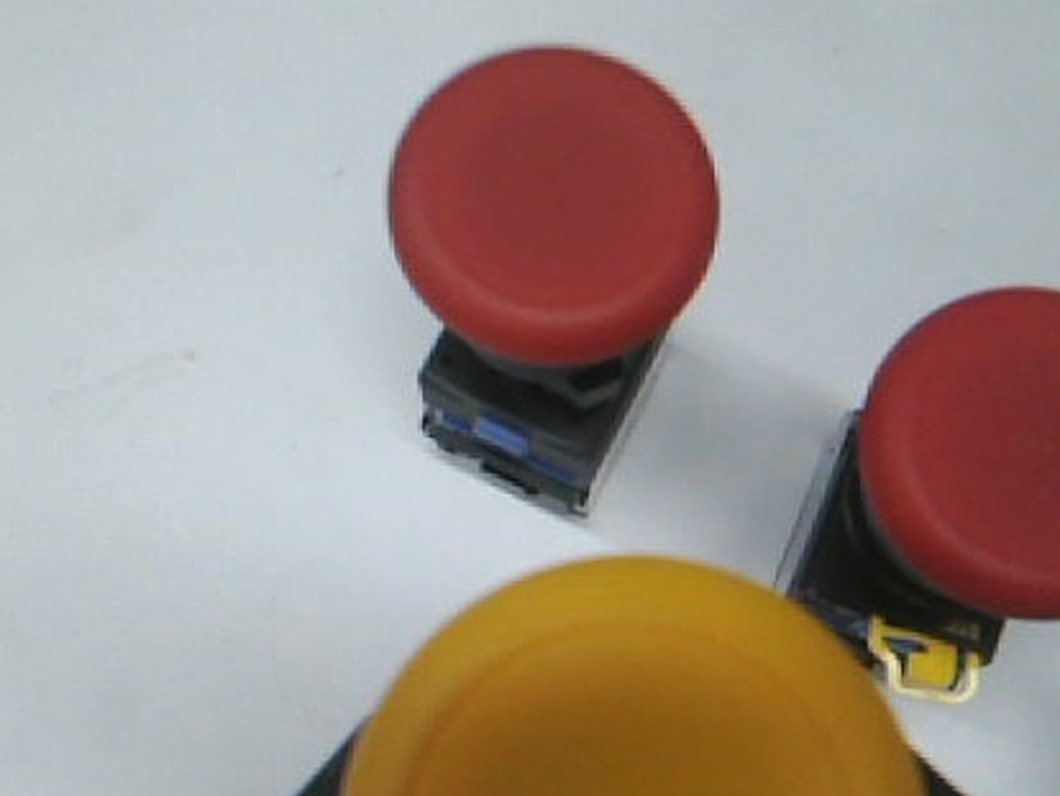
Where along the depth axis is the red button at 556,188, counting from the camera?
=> 5.7 inches
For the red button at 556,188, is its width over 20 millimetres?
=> yes
